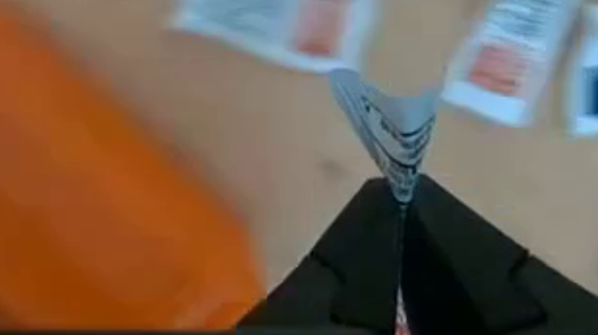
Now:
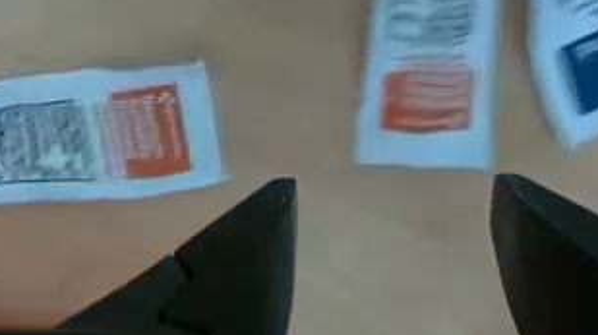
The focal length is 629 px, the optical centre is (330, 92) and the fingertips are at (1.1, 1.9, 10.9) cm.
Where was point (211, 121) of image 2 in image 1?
[365, 32]
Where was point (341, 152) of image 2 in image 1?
[434, 85]
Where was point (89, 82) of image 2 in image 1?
out of view
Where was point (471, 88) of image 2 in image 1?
[529, 71]
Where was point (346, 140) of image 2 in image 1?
[440, 78]
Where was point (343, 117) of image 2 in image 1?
[443, 62]
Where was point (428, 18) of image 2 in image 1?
[520, 17]
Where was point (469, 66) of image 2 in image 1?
[533, 57]
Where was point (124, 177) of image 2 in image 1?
[291, 49]
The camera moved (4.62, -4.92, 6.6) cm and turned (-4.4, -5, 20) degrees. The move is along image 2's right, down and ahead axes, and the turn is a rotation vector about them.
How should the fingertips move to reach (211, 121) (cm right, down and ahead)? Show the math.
Match in image 1: (365, 32)
Lens distortion: small
Without the rotation = (365, 32) rotated by (4.4, 5, -20) degrees = (388, -35)
Shift in x = 388 - 211 = 177 px
Pixels from centre = 388 - 330 = 58 px
Depth = (focal length · move right - pixels from centre · move ahead) / shift = (629 · 4.62 - 58 · 6.6) / 177 = (2905.98 - 382.8) / 177 = 2523.18 / 177 = 14.3 cm
Right of the camera = (x - centre x) · depth / focal length = (211 - 330) · 14.3 / 629 = -2.7 cm
Down from the camera = (y - centre y) · depth / focal length = (121 - 92) · 14.3 / 629 = 0.7 cm
Offset = (right, down, depth) - fingertips = (-2.7, 0.7, 14.3) - (1.1, 1.9, 10.9) = (-3.8, -1.2, 3.4) cm
Would the fingertips close on that exact spot? no
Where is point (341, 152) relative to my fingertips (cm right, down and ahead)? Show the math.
Match in image 1: (434, 85)
Lens distortion: small
Without the rotation = (434, 85) rotated by (4.4, 5, -20) degrees = (474, -9)
Shift in y = -9 - 152 = -161 px
Pixels from centre = -9 - 92 = -101 px
Depth = (focal length · move down - pixels from centre · move ahead) / shift = (629 · (-4.92) - (-101) · 6.6) / (-161) = (-3094.68 - (-666.6)) / (-161) = -2428.08 / (-161) = 15.1 cm
Right of the camera = (x - centre x) · depth / focal length = (341 - 330) · 15.1 / 629 = 0.3 cm
Down from the camera = (y - centre y) · depth / focal length = (152 - 92) · 15.1 / 629 = 1.4 cm
Offset = (right, down, depth) - fingertips = (0.3, 1.4, 15.1) - (1.1, 1.9, 10.9) = (-0.8, -0.5, 4.2) cm
Would the fingertips close on that exact spot? no
